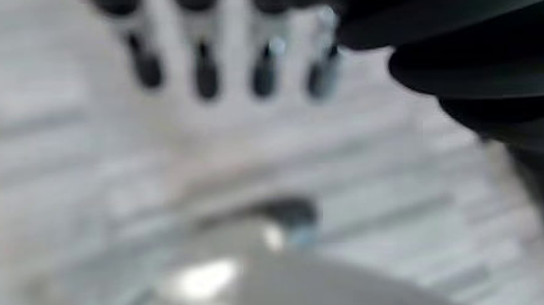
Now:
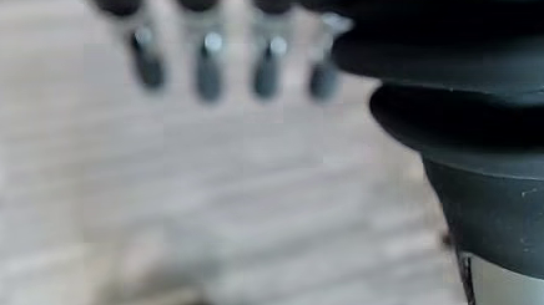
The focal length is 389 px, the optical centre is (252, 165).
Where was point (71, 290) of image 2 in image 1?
[162, 190]
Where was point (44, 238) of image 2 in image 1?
[129, 146]
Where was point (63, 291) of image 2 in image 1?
[155, 191]
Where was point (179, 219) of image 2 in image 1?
[246, 126]
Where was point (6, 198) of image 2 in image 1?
[88, 111]
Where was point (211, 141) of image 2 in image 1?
hidden
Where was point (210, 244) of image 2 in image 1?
[277, 147]
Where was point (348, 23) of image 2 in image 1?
on the gripper
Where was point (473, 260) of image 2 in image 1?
on the gripper
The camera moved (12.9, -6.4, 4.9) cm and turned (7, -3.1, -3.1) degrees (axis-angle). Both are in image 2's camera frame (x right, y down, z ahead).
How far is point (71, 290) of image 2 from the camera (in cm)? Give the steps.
In image 1: (162, 190)
Lens distortion: small
With the camera's turn undone = (162, 190) rotated by (-7, 3.1, 3.1) degrees = (180, 233)
Parallax in x = 180 − 71 = 109 px
Pixels from centre = 180 − 252 = -72 px
Depth = (focal length × move right − pixels from centre × move ahead) / parallax = (389 × 12.9 − (-72) × 4.9) / 109 = (5018.1 − (-352.8)) / 109 = 5370.9 / 109 = 49.3 cm
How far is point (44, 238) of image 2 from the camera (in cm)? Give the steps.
In image 1: (129, 146)
Lens distortion: small
With the camera's turn undone = (129, 146) rotated by (-7, 3.1, 3.1) degrees = (152, 188)
Parallax in x = 152 − 44 = 108 px
Pixels from centre = 152 − 252 = -100 px
Depth = (focal length × move right − pixels from centre × move ahead) / parallax = (389 × 12.9 − (-100) × 4.9) / 108 = (5018.1 − (-490)) / 108 = 5508.1 / 108 = 51.0 cm
